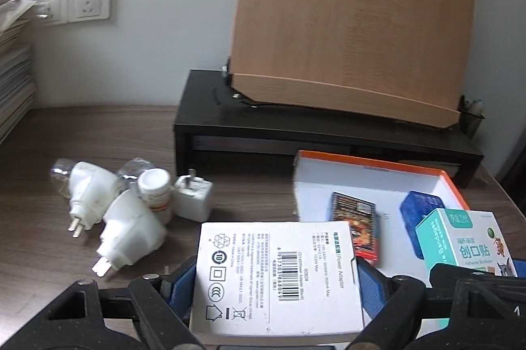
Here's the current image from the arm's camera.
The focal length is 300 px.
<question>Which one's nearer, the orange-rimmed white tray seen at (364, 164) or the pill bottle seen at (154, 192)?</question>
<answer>the pill bottle</answer>
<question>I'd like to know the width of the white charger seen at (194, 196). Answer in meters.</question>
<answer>0.041 m</answer>
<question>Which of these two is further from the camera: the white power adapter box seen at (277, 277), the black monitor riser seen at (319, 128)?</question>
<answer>the black monitor riser</answer>
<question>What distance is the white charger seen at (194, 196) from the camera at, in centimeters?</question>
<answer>29.4 cm</answer>
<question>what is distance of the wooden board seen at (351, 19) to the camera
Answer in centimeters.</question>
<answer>35.6 cm</answer>
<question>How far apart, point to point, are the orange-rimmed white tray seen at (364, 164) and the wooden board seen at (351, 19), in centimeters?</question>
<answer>20.5 cm</answer>
